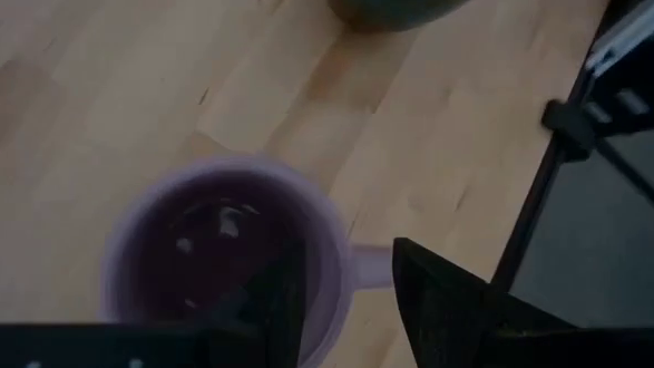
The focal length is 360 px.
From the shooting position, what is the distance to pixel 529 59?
0.313 metres

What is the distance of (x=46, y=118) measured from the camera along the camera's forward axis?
0.612ft

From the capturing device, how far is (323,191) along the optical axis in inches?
9.36

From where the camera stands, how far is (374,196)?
0.251 metres

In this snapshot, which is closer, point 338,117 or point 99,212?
point 99,212

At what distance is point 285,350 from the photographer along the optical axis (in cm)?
7.4

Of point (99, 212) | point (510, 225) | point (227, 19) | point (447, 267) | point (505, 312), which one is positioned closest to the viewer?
point (505, 312)

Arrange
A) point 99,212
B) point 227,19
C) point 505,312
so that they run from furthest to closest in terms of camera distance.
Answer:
1. point 227,19
2. point 99,212
3. point 505,312

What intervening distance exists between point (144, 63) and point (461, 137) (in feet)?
0.737

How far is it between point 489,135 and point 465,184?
47 mm

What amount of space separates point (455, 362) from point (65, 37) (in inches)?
9.32

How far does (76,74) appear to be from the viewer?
193 mm

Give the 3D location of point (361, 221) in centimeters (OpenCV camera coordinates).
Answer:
(2.3, 2.6, 24.6)

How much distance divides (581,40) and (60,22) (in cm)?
40.9

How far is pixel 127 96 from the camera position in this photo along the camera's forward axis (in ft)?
0.660

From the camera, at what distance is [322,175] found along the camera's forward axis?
0.239 meters

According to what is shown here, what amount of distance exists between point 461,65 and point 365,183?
12.7 cm

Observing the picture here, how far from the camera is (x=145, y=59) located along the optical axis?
0.675ft

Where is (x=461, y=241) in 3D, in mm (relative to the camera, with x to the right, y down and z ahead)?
(102, 44, 274)

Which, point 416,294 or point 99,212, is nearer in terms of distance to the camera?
point 416,294

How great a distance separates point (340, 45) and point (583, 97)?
0.792 feet

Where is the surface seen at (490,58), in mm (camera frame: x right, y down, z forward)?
(134, -102, 298)
